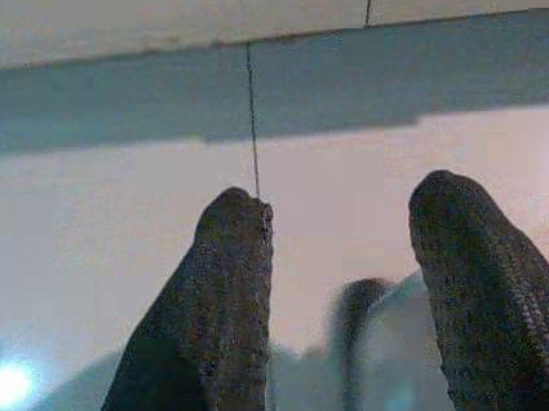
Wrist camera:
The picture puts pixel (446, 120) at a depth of 62 centimeters.
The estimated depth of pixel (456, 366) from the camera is 8 centimeters.
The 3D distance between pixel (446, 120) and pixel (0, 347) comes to 61 centimeters.
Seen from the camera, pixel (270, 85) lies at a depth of 64 centimeters.
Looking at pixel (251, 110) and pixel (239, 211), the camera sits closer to pixel (239, 211).
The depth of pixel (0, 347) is 66 centimeters.
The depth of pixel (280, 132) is 64 centimeters.
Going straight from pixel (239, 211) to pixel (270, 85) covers 57 centimeters.
